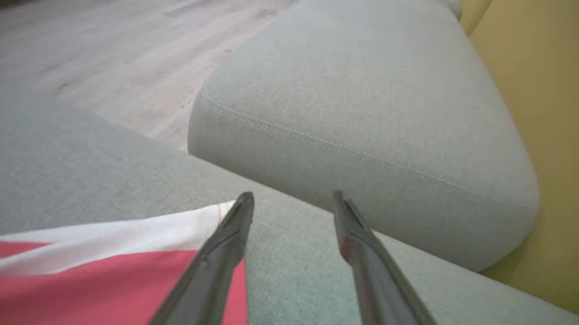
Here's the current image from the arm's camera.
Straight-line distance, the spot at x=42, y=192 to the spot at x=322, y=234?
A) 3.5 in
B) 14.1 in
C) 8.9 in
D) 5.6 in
C
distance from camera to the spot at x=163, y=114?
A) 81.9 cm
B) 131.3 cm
A
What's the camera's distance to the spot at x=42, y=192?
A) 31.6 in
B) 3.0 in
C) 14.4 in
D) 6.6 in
D
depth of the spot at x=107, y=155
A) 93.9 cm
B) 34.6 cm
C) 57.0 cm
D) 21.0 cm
D
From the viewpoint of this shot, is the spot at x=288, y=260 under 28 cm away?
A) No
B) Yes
B
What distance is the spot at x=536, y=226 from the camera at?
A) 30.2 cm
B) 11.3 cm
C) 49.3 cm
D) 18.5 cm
A
